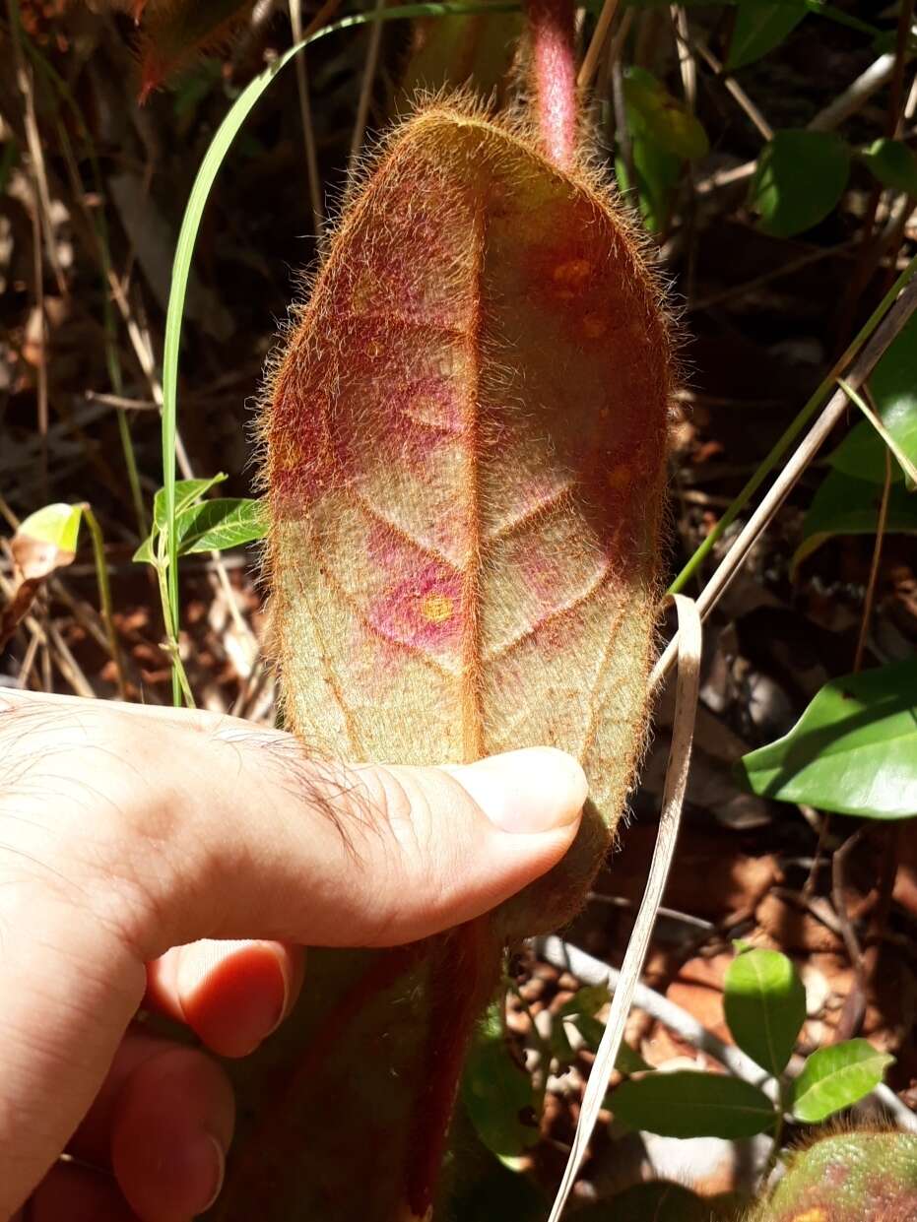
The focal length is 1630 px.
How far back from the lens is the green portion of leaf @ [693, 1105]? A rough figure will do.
256 mm.

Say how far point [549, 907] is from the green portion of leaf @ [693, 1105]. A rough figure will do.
47 mm.

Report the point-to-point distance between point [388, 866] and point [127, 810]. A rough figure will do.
39 mm.

